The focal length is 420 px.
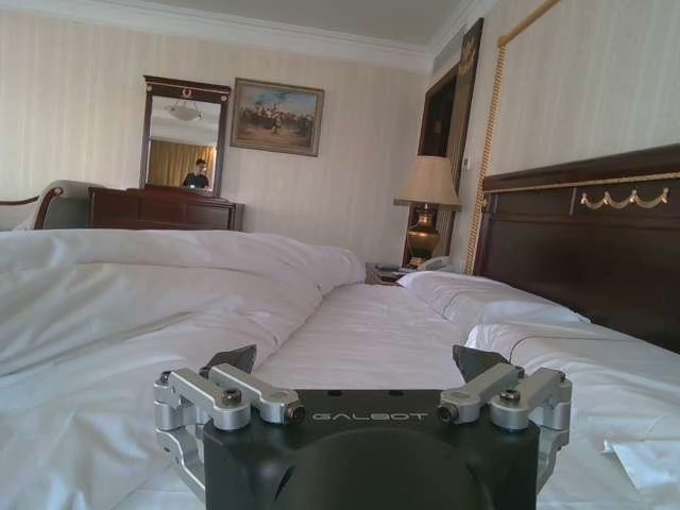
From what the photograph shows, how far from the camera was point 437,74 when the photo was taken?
11.747ft

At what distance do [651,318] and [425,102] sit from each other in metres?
3.066

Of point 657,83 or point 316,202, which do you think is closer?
point 657,83

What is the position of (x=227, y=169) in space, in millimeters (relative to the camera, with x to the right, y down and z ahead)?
(-975, -801, 3760)

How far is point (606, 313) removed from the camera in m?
1.284

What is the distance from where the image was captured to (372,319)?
1.383 m

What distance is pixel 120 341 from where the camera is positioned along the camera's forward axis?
1.899 ft

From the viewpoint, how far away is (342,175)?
12.619 feet

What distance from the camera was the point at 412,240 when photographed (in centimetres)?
266.7

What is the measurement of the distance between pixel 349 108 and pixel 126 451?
3.699 m

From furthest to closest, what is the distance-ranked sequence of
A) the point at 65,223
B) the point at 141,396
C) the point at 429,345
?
the point at 65,223 → the point at 429,345 → the point at 141,396

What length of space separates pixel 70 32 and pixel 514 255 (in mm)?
3978

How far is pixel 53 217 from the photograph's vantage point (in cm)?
307.9

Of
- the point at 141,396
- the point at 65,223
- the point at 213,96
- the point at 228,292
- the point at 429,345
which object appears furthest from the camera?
the point at 213,96

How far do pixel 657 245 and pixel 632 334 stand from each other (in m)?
0.259

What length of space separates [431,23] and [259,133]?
1.692 m

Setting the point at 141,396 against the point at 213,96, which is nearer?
the point at 141,396

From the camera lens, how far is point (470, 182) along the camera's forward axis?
2.546m

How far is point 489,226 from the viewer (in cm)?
212.6

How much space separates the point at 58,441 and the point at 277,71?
12.362 ft

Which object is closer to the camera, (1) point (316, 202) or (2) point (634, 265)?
(2) point (634, 265)

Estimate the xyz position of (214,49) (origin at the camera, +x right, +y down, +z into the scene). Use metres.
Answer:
(-1.067, -1.833, 3.627)

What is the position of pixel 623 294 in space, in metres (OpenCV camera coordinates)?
(0.852, 0.110, 1.222)
